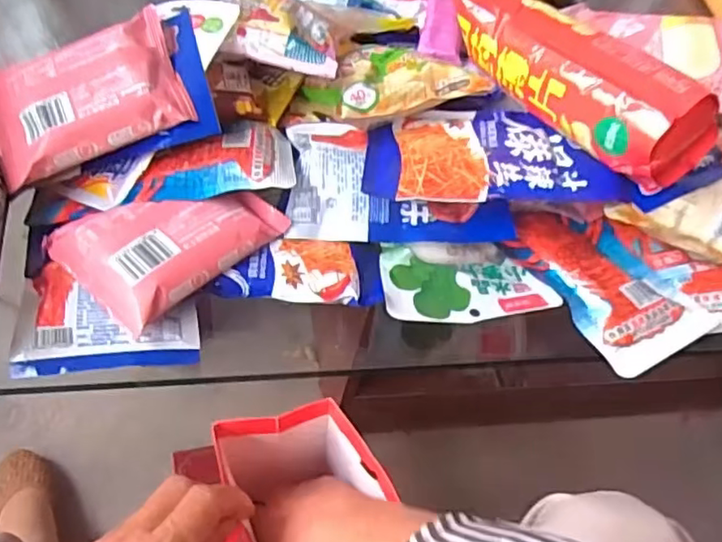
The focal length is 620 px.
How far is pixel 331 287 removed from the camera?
1.387ft

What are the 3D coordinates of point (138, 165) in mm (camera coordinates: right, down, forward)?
(-160, -76, 432)

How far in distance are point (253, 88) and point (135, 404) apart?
521mm

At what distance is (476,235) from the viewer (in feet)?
1.52

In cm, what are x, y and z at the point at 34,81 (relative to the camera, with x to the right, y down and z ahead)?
(-23.5, -13.6, 42.6)

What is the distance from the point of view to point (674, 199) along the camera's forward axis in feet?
1.51

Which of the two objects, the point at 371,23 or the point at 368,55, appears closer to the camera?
the point at 368,55

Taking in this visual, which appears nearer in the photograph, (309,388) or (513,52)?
(513,52)

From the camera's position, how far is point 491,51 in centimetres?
48.7

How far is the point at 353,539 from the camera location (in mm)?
314

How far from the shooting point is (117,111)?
417mm

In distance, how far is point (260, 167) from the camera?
1.410ft

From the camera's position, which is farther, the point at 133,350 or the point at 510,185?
the point at 510,185

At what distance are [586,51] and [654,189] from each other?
10.6 centimetres

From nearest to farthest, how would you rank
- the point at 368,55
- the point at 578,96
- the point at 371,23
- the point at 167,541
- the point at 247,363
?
the point at 167,541
the point at 578,96
the point at 368,55
the point at 371,23
the point at 247,363

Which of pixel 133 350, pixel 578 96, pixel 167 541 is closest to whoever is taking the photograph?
pixel 167 541

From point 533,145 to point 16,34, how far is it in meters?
0.87

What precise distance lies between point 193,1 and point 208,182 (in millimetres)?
163

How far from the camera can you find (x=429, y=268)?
45.2cm

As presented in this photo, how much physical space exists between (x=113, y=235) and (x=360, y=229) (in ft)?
0.56

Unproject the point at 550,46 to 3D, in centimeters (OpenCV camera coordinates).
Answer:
(12.9, -15.5, 45.5)

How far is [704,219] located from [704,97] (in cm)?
9.3

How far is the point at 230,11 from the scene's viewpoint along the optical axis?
466 mm
